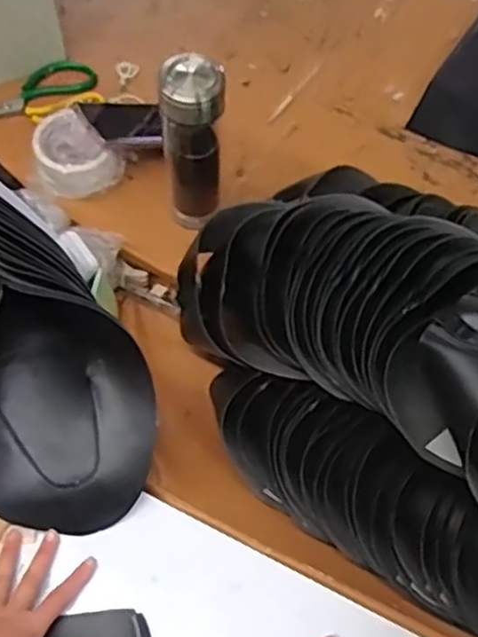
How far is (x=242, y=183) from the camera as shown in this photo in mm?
957

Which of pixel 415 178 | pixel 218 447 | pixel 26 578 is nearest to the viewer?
pixel 26 578

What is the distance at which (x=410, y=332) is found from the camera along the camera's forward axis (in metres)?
0.63

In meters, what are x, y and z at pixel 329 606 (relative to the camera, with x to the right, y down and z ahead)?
(0.081, 0.261, 0.611)

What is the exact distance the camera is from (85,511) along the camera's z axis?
632 mm

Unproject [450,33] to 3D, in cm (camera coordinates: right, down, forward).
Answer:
(30.6, -40.4, 109.2)

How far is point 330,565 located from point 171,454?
0.664 feet

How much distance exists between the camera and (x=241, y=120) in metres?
1.00

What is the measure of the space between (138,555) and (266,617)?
12.9cm

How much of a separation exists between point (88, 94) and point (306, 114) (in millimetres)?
294

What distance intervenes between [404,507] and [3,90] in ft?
2.54

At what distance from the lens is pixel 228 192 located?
95.1cm

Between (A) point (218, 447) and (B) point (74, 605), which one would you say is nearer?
(B) point (74, 605)

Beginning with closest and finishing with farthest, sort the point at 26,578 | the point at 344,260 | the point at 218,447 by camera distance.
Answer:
1. the point at 26,578
2. the point at 344,260
3. the point at 218,447

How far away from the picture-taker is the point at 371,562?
64.7 centimetres

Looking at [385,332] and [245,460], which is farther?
[245,460]

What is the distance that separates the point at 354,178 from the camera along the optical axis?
862 millimetres

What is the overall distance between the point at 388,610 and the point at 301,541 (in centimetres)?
11.0

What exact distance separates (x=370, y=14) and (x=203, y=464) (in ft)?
2.41

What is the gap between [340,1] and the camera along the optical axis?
1120 mm

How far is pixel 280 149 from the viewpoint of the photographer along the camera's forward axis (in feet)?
3.22

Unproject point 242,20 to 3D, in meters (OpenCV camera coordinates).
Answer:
(0.006, -0.424, 1.103)

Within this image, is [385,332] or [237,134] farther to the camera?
[237,134]
